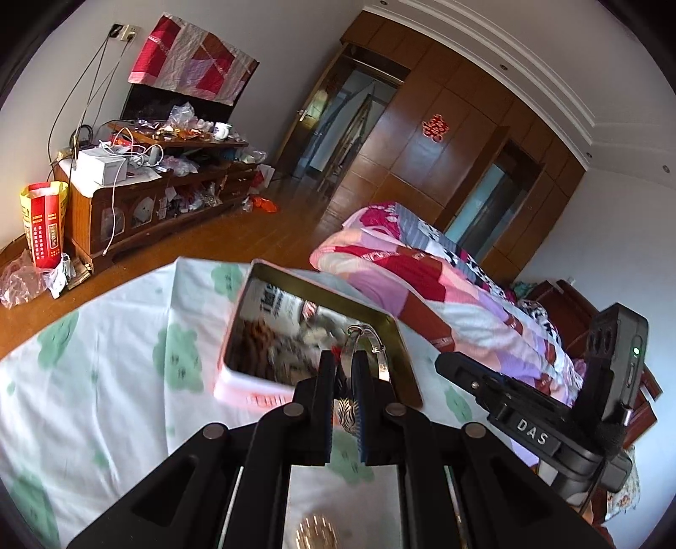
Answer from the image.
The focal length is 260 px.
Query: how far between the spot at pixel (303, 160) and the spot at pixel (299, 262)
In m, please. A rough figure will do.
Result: 2.7
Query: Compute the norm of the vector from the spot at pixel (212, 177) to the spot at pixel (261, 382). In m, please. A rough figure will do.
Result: 1.5
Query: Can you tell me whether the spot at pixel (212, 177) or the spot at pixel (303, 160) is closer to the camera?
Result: spot at pixel (212, 177)
